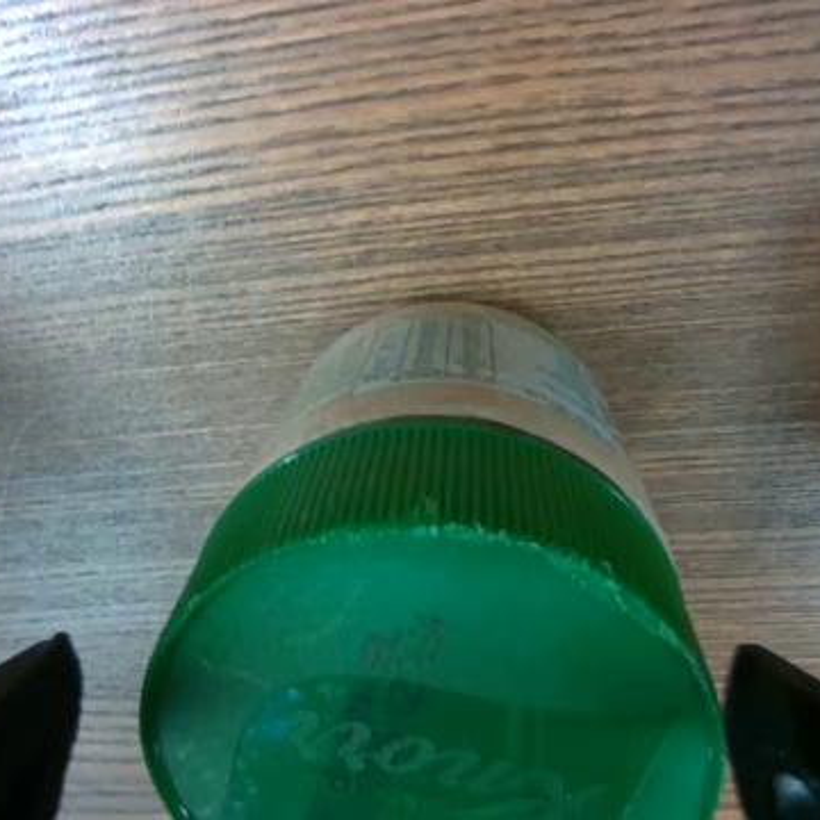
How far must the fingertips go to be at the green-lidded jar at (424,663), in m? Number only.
0.020
